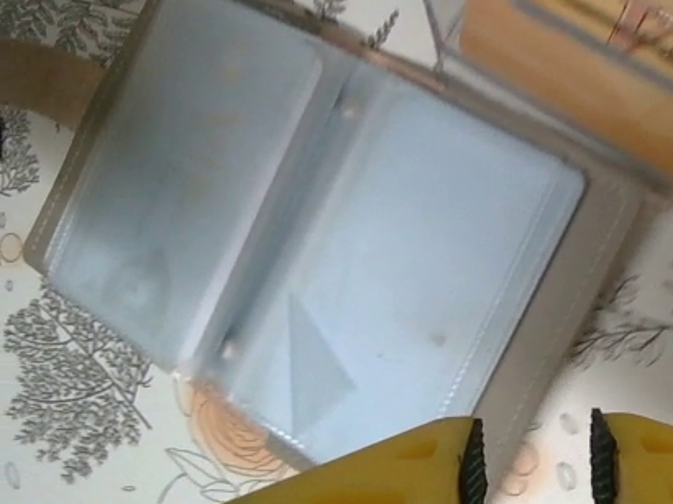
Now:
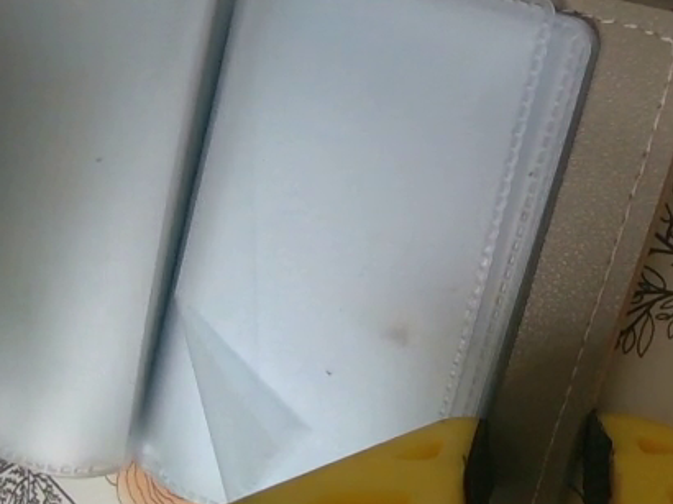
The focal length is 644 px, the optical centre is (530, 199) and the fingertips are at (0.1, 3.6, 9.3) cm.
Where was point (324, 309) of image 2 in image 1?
[385, 315]
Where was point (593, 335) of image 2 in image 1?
[553, 353]
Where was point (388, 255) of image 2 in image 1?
[434, 289]
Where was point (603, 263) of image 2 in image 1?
[565, 312]
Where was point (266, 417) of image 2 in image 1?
[331, 378]
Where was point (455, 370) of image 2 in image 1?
[467, 365]
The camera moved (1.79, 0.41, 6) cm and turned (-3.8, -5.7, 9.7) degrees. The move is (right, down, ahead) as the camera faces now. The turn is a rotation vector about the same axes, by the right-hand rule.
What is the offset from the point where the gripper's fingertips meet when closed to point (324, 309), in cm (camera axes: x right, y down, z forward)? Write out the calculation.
Match in image 1: (385, 315)
Lens distortion: small
With the camera's turn undone = (385, 315) rotated by (3.8, 5.7, -9.7) degrees = (469, 287)
Parallax in x = 469 - 324 = 145 px
Pixels from centre = 469 - 530 = -61 px
Depth = (focal length × move right - pixels from centre × move ahead) / parallax = (644 × 1.79 - (-61) × 6) / 145 = (1152.76 - (-366)) / 145 = 1518.76 / 145 = 10.5 cm
Right of the camera = (x - centre x) × depth / focal length = (324 - 530) × 10.5 / 644 = -3.4 cm
Down from the camera = (y - centre y) × depth / focal length = (309 - 199) × 10.5 / 644 = 1.8 cm
From the fingertips = (right, down, depth) - fingertips = (-3.4, 1.8, 10.5) - (0.1, 3.6, 9.3) = (-3.5, -1.8, 1.2) cm
Is that point where the fingertips would close? no
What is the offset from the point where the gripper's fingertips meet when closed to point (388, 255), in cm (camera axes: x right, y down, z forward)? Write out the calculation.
Match in image 1: (434, 289)
Lens distortion: small
With the camera's turn undone = (434, 289) rotated by (3.8, 5.7, -9.7) degrees = (512, 255)
Parallax in x = 512 - 388 = 124 px
Pixels from centre = 512 - 530 = -18 px
Depth = (focal length × move right - pixels from centre × move ahead) / parallax = (644 × 1.79 - (-18) × 6) / 124 = (1152.76 - (-108)) / 124 = 1260.76 / 124 = 10.2 cm
Right of the camera = (x - centre x) × depth / focal length = (388 - 530) × 10.2 / 644 = -2.2 cm
Down from the camera = (y - centre y) × depth / focal length = (255 - 199) × 10.2 / 644 = 0.9 cm
From the fingertips = (right, down, depth) - fingertips = (-2.2, 0.9, 10.2) - (0.1, 3.6, 9.3) = (-2.3, -2.7, 0.9) cm
Is that point where the fingertips would close? no
